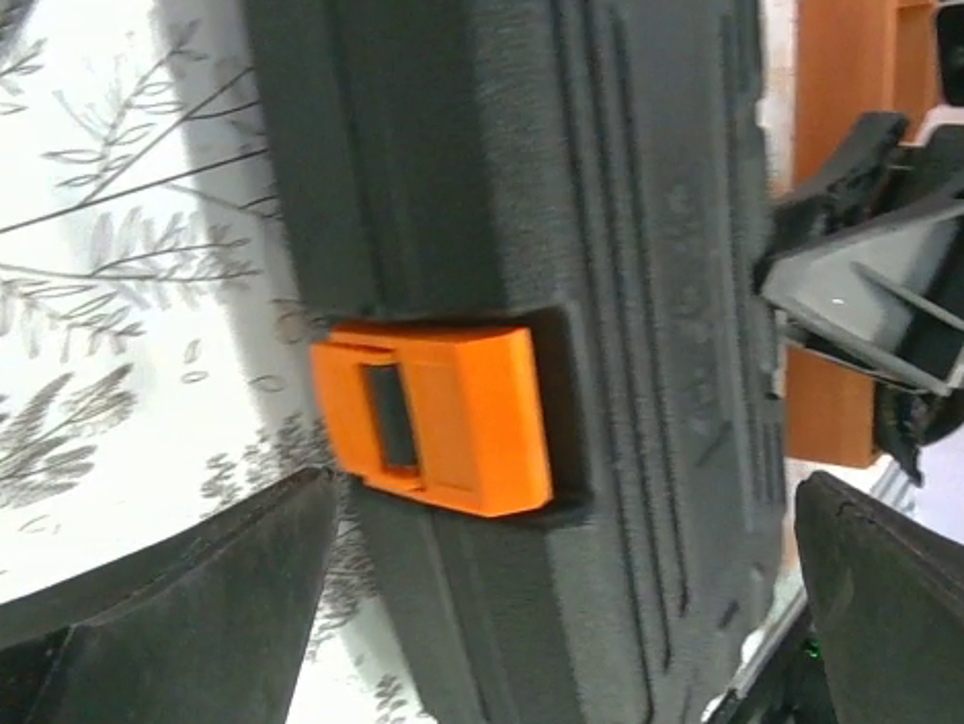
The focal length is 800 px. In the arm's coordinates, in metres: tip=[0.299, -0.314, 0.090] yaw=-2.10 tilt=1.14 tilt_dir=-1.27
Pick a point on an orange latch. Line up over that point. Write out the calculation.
Orange latch: at (433, 415)
Spot straight below the gripper: (500, 472)
Error right in the image ≈ -0.007 m
Error up in the image ≈ 0.011 m
Image right, in the arm's axes = (cos(yaw), sin(yaw)) = (cos(-2.10), sin(-2.10)) = (-0.505, -0.863)
Image up, in the arm's axes = (-sin(yaw), cos(yaw)) = (0.863, -0.505)
Move = error right × image right + error up × image up = -0.007 × (-0.505, -0.863) + 0.011 × (0.863, -0.505) = (0.013, 0.000) m
Target = tip + move = (0.299, -0.314) + (0.013, 0.000) = (0.312, -0.314) m
Distance to move = √(0.013² + 0.000²) = 0.013 m
Already lined up (within 0.02 m)? 0.013 < 0.02, so yes
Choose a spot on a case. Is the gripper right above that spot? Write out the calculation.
Case: at (509, 70)
Spot straight below the gripper: (500, 472)
Error right in the image ≈ -0.004 m
Error up in the image ≈ 0.074 m
Image right, in the arm's axes = (cos(yaw), sin(yaw)) = (cos(-2.10), sin(-2.10)) = (-0.505, -0.863)
Image up, in the arm's axes = (-sin(yaw), cos(yaw)) = (0.863, -0.505)
Move = error right × image right + error up × image up = -0.004 × (-0.505, -0.863) + 0.074 × (0.863, -0.505) = (0.066, -0.034) m
Target = tip + move = (0.299, -0.314) + (0.066, -0.034) = (0.365, -0.348) m
Distance to move = √(0.066² + (-0.034)²) = 0.074 m
Lined up (within 0.02 m)? 0.074 ≥ 0.02, so no
